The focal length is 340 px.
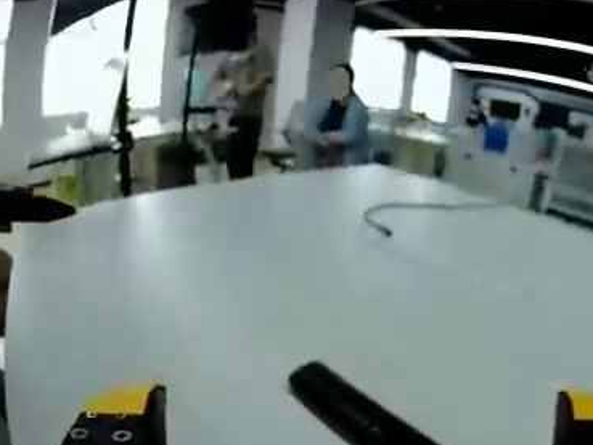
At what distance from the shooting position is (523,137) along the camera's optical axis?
8.450 ft

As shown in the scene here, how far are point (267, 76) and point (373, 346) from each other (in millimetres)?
2573

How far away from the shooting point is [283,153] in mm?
3036

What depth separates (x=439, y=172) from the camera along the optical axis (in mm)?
3315

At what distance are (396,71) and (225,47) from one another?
4.249 meters

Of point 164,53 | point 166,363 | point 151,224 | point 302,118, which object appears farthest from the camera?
point 164,53

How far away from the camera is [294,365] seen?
11.52 inches

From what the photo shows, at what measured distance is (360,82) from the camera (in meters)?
4.887

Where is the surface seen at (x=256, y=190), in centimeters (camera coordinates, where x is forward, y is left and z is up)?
(83.0, 10.0, 7.8)

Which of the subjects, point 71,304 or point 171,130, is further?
point 171,130

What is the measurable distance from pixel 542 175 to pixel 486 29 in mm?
3112

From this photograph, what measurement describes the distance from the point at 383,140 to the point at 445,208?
2.319 metres

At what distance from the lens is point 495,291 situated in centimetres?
41.7

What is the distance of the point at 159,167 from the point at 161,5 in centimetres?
253.2

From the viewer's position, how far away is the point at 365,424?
21.4cm

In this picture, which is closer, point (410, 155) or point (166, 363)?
point (166, 363)

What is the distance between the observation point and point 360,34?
4589mm

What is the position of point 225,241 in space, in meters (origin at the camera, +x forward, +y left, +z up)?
(0.539, 0.114, -0.031)

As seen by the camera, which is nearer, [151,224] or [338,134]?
[151,224]

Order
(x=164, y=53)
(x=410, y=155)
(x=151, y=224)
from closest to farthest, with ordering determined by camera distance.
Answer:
(x=151, y=224) < (x=410, y=155) < (x=164, y=53)

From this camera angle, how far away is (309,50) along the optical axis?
3648mm

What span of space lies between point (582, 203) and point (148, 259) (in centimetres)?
250.6

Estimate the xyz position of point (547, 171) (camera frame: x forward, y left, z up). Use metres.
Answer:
(2.066, -1.894, 0.415)
